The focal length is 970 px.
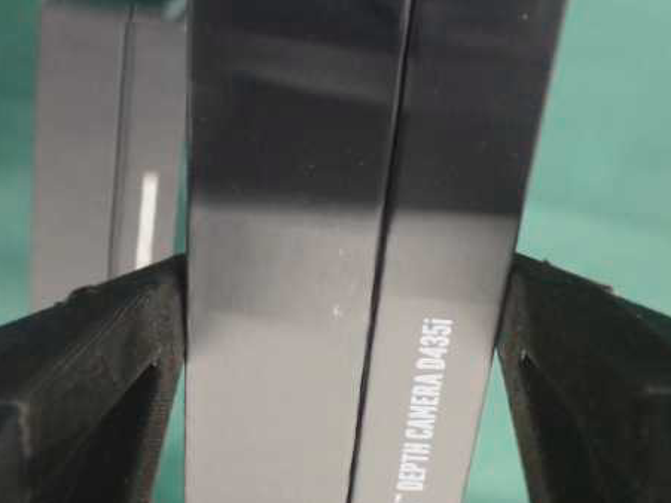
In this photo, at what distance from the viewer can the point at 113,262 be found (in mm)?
366

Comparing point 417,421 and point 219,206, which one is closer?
point 219,206

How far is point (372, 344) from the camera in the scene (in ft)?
0.49

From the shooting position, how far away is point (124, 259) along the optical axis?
1.200 ft

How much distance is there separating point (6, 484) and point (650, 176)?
392 millimetres

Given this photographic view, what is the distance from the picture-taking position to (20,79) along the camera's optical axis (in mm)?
439

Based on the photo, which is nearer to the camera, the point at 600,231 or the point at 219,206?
the point at 219,206

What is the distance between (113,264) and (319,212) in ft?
0.80

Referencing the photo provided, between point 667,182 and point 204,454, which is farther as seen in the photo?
point 667,182

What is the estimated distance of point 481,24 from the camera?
4.61 inches

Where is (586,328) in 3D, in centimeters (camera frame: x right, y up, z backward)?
(3.0, -0.9, -11.4)

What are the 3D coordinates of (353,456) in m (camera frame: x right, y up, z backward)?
(0.003, -0.034, -0.161)

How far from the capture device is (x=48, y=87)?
1.126ft

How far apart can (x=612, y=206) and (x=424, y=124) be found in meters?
0.34

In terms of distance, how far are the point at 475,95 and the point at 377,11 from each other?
0.69 inches

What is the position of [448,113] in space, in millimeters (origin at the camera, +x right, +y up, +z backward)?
(15, 18, -125)

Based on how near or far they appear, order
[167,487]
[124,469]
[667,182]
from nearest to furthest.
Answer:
[124,469] → [667,182] → [167,487]

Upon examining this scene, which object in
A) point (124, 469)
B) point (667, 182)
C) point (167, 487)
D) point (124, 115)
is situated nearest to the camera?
point (124, 469)

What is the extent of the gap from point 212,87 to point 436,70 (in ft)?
0.09

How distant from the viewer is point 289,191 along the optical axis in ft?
0.43

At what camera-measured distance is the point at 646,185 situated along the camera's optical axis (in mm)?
438

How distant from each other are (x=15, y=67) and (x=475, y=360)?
34.7 cm

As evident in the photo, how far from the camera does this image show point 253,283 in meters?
0.14
